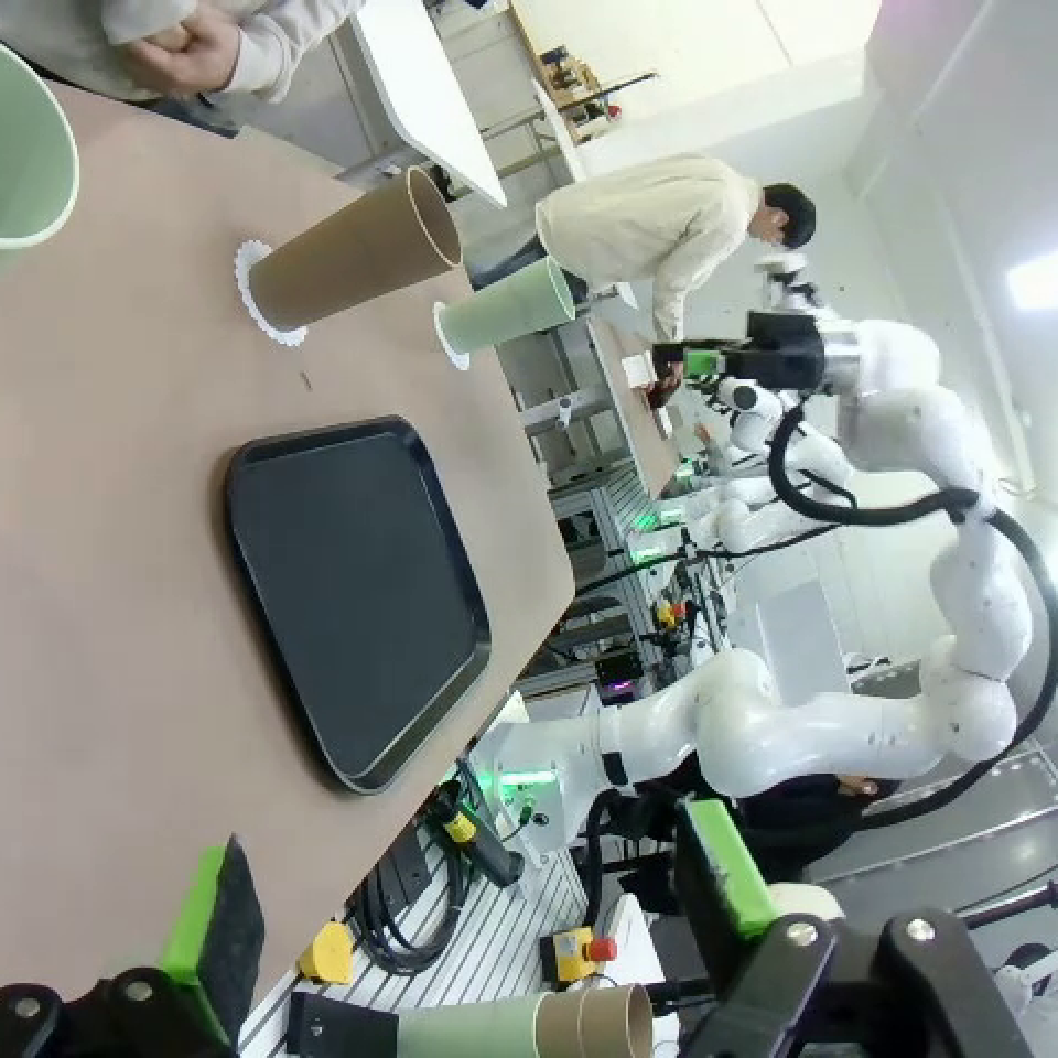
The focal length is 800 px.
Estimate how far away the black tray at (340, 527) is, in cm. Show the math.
Real span ≈ 26.4 cm
Endpoints: (304, 434), (420, 744)
Apparent span = √((420 - 304)² + (744 - 434)²) = 331 px
Distance from the camera = focal length × real span / apparent span = 800 × 26.4 / 331 = 63.8 cm
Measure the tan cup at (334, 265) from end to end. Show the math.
Real span ≈ 17.1 cm
Endpoints: (256, 305), (446, 210)
Apparent span = √((446 - 256)² + (305 - 210)²) = 212 px
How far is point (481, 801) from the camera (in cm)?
94.9
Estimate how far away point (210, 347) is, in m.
0.54
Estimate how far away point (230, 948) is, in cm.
10.5
